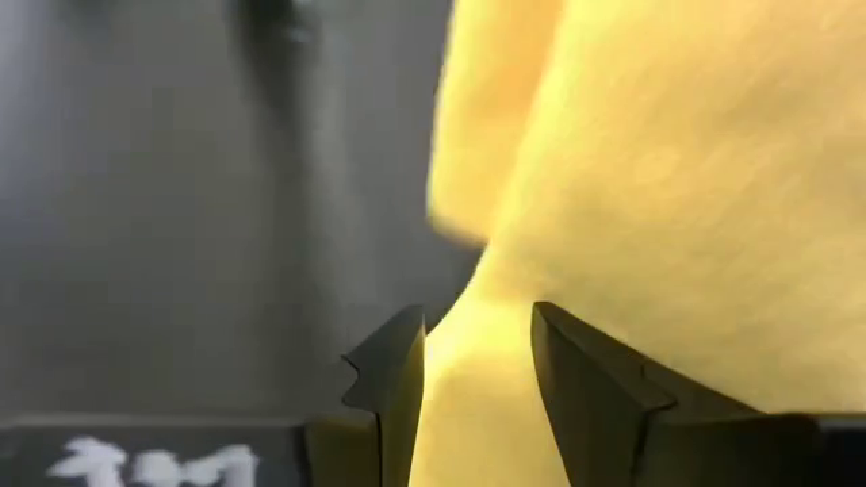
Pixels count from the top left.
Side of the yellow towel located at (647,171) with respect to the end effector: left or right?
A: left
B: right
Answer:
B
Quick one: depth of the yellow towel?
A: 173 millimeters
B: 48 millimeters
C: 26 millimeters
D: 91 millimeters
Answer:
D
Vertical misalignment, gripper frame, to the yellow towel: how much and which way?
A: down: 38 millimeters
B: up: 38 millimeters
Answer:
B
